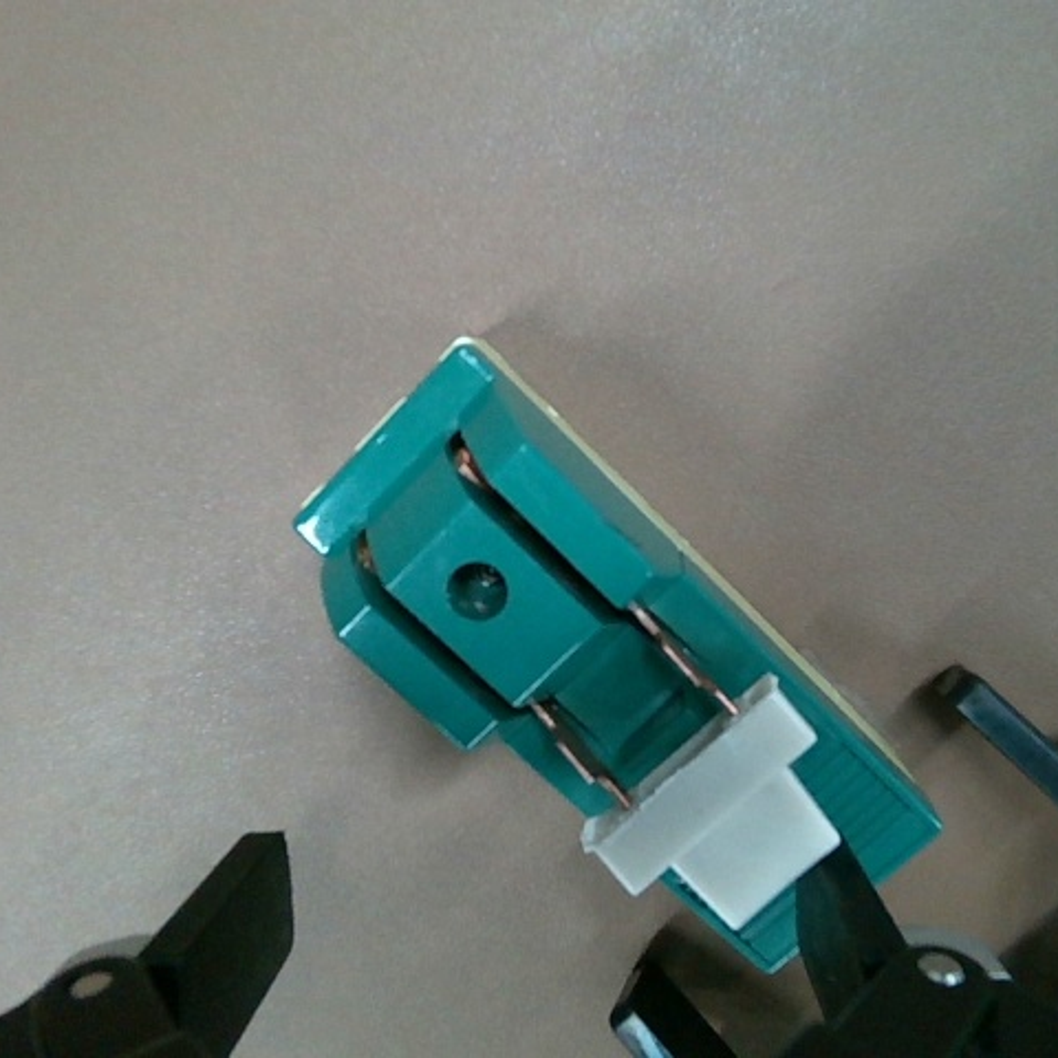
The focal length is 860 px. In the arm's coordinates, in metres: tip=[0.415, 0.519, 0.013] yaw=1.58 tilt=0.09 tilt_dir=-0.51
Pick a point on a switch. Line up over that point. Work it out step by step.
Switch: pixel (461, 596)
Where the gripper would land: (548, 805)
Offset right in the image ≈ -0.006 m
Offset up in the image ≈ 0.058 m
Image right, in the arm's axes = (cos(yaw), sin(yaw)) = (cos(1.58), sin(1.58)) = (-0.009, 1.000)
Image up, in the arm's axes = (-sin(yaw), cos(yaw)) = (-1.000, -0.009)
Move = offset right × image right + offset up × image up = -0.006 × (-0.009, 1.000) + 0.058 × (-1.000, -0.009) = (-0.058, -0.007) m
Target = tip + move = (0.415, 0.519) + (-0.058, -0.007) = (0.357, 0.512) m
Length of the move = √((-0.058)² + (-0.007)²) = 0.058 m
Already lined up (within 0.02 m)? 0.058 ≥ 0.02, so no
